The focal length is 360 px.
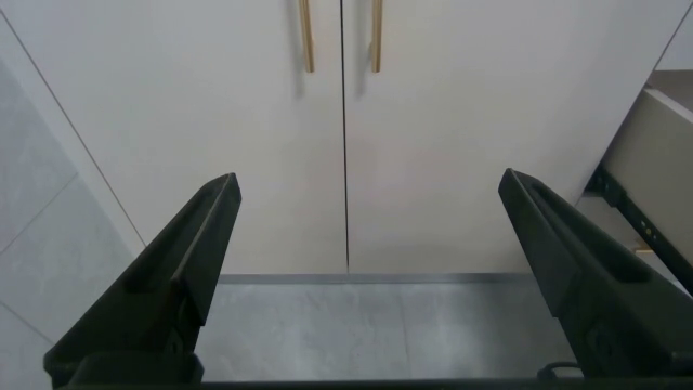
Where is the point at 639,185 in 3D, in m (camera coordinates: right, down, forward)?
(0.428, -0.017, 0.507)

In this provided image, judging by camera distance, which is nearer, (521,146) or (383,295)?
(521,146)

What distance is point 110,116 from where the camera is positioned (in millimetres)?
468

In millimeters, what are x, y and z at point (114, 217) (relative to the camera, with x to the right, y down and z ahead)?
(-385, 33, 593)

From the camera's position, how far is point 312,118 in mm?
474

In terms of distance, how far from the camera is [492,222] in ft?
2.046

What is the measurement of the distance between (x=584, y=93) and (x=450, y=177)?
202 mm

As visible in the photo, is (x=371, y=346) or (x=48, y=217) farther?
(x=371, y=346)

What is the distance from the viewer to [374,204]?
1.920 ft

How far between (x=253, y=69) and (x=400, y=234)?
14.54 inches

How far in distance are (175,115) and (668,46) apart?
61.6 cm

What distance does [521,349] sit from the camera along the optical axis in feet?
2.338

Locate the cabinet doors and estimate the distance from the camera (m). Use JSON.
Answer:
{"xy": [351, 131], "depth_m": 0.489}

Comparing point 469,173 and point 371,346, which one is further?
point 371,346

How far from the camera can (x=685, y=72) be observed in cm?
45.5

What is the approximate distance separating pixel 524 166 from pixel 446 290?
366 millimetres

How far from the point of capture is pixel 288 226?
2.022ft

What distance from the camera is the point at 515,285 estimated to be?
2.648 ft

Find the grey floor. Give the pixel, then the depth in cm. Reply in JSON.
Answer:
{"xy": [357, 325], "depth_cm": 74.2}
